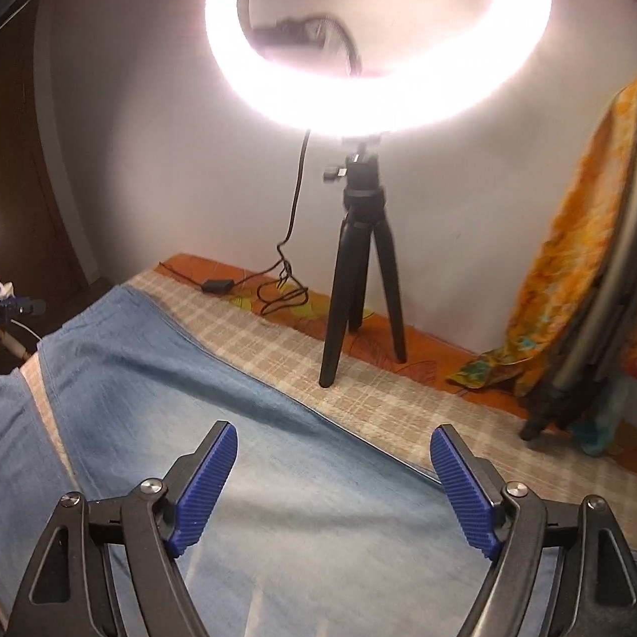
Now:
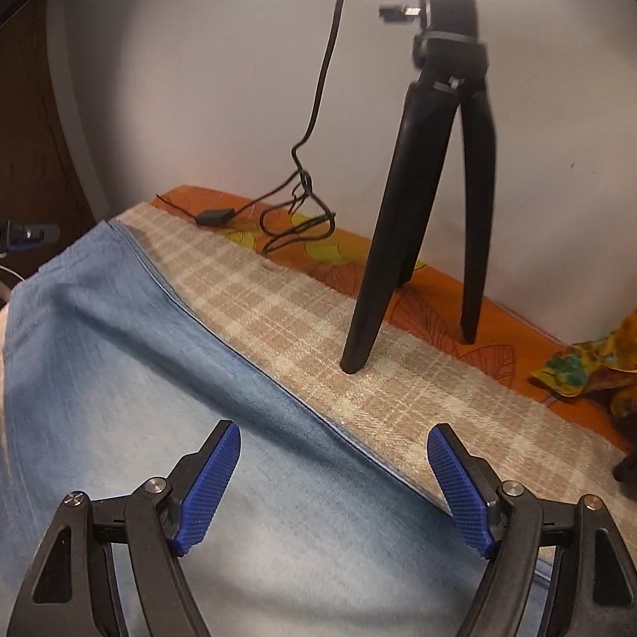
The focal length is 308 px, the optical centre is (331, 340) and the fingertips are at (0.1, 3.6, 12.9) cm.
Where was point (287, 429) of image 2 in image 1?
[291, 418]
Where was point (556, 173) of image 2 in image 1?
[450, 242]
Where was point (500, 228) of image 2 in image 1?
[418, 283]
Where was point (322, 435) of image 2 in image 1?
[311, 418]
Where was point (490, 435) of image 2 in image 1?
[415, 415]
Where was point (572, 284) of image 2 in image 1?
[472, 312]
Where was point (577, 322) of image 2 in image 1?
[481, 338]
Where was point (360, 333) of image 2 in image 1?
[328, 362]
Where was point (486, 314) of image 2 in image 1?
[415, 342]
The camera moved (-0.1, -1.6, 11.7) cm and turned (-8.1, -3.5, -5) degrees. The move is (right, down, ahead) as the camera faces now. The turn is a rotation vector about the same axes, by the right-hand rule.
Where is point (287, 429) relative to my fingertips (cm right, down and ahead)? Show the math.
Match in image 1: (291, 418)
Lens distortion: small
Corrected for the turn = (291, 418) rotated by (8.1, 3.5, 5) degrees = (306, 370)
Shift in y = 370 - 429 = -59 px
Pixels from centre = 370 - 340 = 30 px
Depth = (focal length * move down - pixels from centre * move ahead) / shift = (308 * (-1.6) - 30 * 11.7) / (-59) = (-492.8 - 351) / (-59) = -843.8 / (-59) = 14.3 cm
Right of the camera: about -2.1 cm
Down from the camera: about 4.3 cm
From the fingertips = (right, down, depth) - fingertips = (-2.1, 4.3, 14.3) - (0.1, 3.6, 12.9) = (-2.2, 0.7, 1.4) cm
Is that point where the fingertips would close? maybe
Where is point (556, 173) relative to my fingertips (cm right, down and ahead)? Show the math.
Match in image 1: (450, 242)
Lens distortion: too large to triangulate
Estimated depth: about 12.9 cm
Right of the camera: about 13.8 cm
Down from the camera: about -10.2 cm
From the fingertips = (right, down, depth) - fingertips = (13.8, -10.2, 12.9) - (0.1, 3.6, 12.9) = (13.7, -13.8, 0.0) cm
Is that point where the fingertips would close? no
